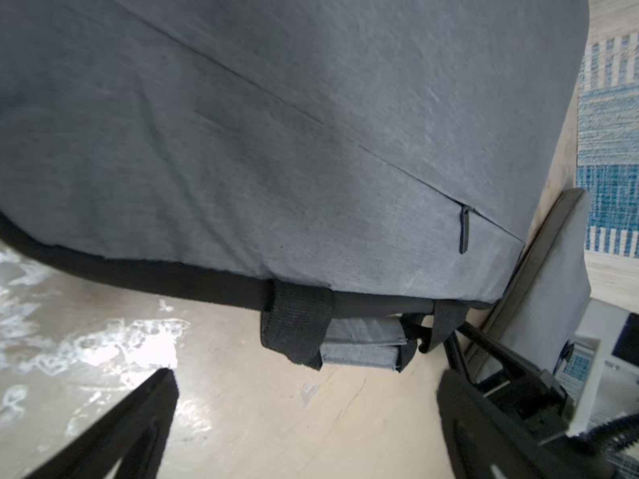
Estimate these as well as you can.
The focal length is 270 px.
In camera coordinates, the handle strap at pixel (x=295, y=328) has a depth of 0.129 meters.
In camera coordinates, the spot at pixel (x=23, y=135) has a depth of 0.071 meters.
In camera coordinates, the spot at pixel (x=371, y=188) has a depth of 0.136 meters.
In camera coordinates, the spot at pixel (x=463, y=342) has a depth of 0.279 meters.
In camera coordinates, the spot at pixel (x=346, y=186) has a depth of 0.128 meters.
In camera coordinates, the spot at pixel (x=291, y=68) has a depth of 0.101 meters.
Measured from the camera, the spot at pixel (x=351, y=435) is 0.226 meters away.
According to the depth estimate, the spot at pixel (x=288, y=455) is 0.189 meters from the camera.
